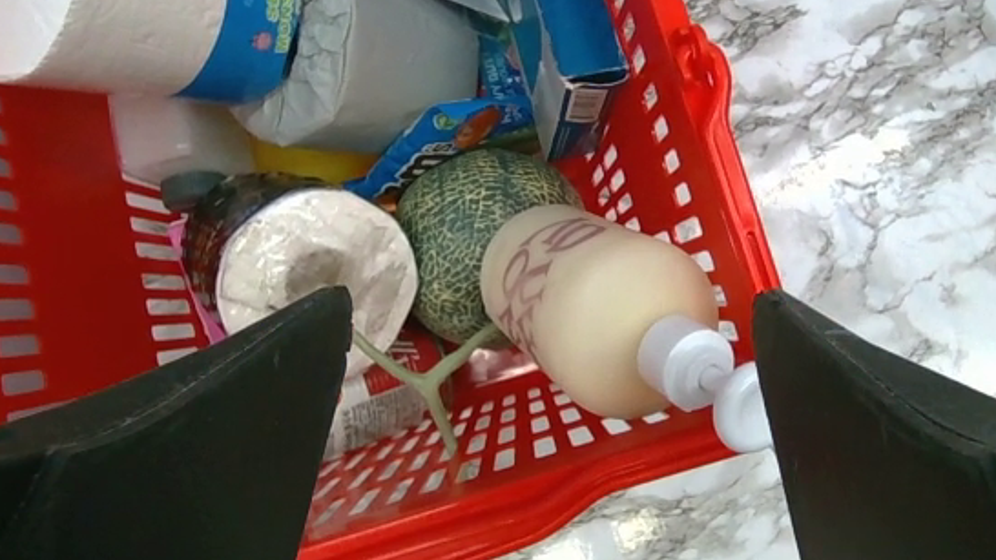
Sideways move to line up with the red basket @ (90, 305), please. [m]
0.229 m left to line up with the red basket @ (90, 305).

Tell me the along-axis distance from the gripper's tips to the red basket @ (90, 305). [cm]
Roughly 10.4 cm ahead of the tips.

